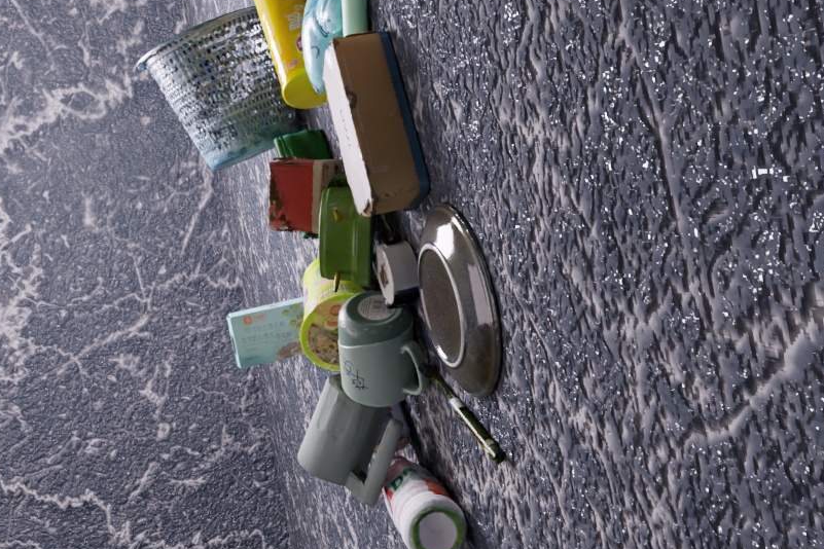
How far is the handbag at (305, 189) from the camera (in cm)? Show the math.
Endpoints: (308, 129), (305, 236)
Real size ≈ 14.7 cm
Size in pixels = √((308 - 305)² + (236 - 129)²) = 107 px
Focal length ≈ 940 px
Distance from the camera = focal length · real size / size in pixels = 940 · 14.7 / 107 = 129.1 cm
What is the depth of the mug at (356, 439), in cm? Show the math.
Endpoints: (339, 376), (303, 468)
Real size ≈ 11.3 cm
Size in pixels = √((339 - 303)² + (468 - 376)²) = 99 px
Distance from the camera = focal length · real size / size in pixels = 940 · 11.3 / 99 = 107.3 cm
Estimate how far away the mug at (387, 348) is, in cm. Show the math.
Endpoints: (375, 291), (375, 407)
Real size ≈ 12.7 cm
Size in pixels = 407 - 291 = 116 px
Distance from the camera = focal length · real size / size in pixels = 940 · 12.7 / 116 = 102.9 cm
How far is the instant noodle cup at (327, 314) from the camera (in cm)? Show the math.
Endpoints: (343, 280), (317, 366)
Real size ≈ 11.0 cm
Size in pixels = √((343 - 317)² + (366 - 280)²) = 90 px
Distance from the camera = focal length · real size / size in pixels = 940 · 11.0 / 90 = 114.9 cm
